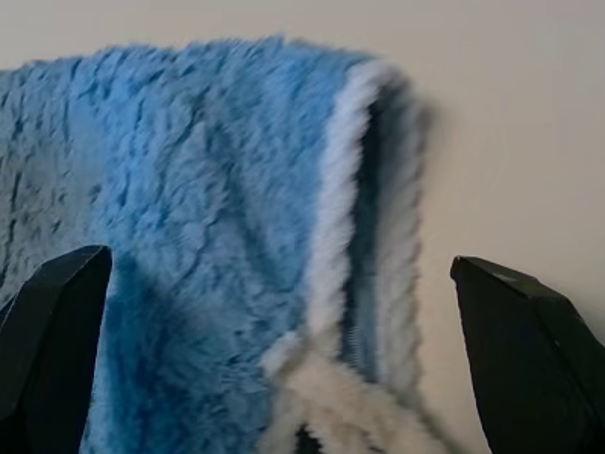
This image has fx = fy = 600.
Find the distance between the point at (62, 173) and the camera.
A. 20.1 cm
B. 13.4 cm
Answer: B
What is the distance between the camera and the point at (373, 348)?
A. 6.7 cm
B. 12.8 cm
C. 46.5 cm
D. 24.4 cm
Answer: B
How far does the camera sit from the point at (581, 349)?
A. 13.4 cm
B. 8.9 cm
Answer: B
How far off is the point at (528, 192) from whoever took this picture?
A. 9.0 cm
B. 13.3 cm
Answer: B
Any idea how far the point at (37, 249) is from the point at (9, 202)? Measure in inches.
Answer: 0.6 in
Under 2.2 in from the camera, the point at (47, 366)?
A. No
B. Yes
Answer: A
